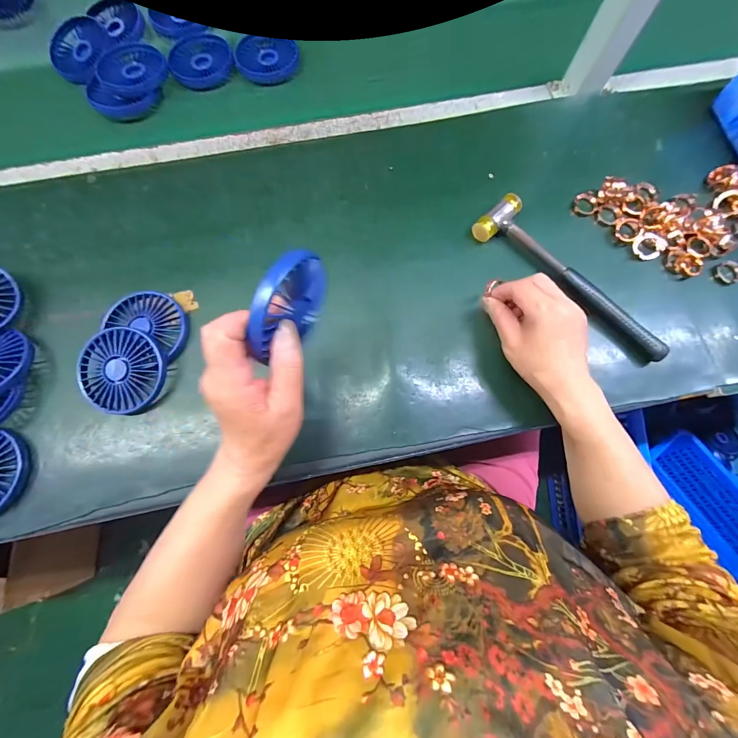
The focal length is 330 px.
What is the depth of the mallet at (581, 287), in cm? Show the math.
Endpoints: (494, 205), (651, 361)
Physical size ≈ 24.6 cm
Size in the image = √((651 − 494)² + (361 − 205)²) = 221 px
Depth = focal length × physical size / size in the image = 330 × 24.6 / 221 = 36.7 cm
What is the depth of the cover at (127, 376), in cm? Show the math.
Endpoints: (76, 371), (167, 371)
Physical size ≈ 9.5 cm
Size in the image = 167 − 76 = 91 px
Depth = focal length × physical size / size in the image = 330 × 9.5 / 91 = 34.5 cm
